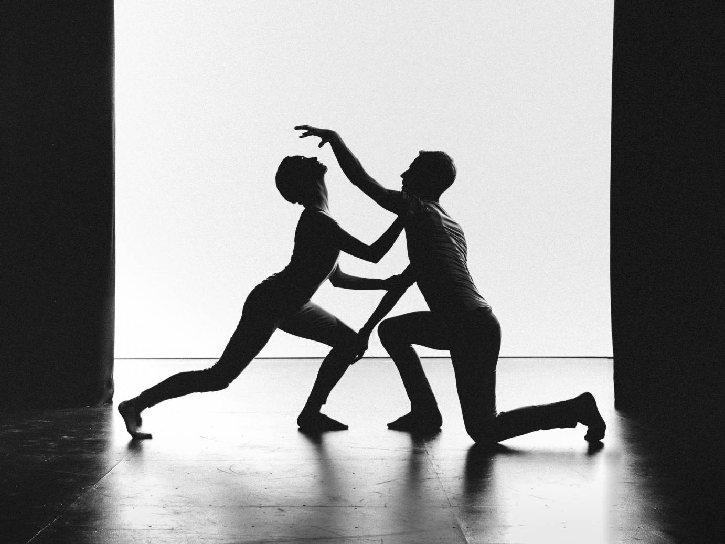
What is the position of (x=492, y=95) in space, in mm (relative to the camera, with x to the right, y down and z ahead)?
(1259, -1715, 7320)

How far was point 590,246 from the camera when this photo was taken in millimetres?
7223

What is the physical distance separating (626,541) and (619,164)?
127 inches

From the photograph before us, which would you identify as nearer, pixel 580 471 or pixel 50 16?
pixel 580 471

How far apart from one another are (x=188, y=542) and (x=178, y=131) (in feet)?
18.4

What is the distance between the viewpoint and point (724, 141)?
4156 mm

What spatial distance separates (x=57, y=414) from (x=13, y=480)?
5.39 ft

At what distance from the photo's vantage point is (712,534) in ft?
7.44

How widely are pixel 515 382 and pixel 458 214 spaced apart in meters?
2.13

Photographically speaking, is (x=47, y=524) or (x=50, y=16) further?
(x=50, y=16)

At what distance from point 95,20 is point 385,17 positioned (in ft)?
10.7

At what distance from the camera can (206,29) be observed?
730 centimetres

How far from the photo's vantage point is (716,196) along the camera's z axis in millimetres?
4242

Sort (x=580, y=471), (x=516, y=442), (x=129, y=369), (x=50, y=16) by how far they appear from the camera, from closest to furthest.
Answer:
(x=580, y=471) → (x=516, y=442) → (x=50, y=16) → (x=129, y=369)

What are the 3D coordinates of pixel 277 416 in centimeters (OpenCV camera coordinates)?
(-50, 84, 442)

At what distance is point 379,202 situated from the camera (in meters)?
3.65

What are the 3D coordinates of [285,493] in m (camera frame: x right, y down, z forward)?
(-0.28, 0.81, 2.76)

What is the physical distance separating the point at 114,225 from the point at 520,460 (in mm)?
3081

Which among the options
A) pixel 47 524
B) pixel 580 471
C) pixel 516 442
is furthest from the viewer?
pixel 516 442

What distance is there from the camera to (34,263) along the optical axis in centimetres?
479

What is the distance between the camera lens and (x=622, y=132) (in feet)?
16.1

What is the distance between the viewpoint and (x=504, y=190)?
23.7ft

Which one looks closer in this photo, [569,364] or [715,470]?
[715,470]
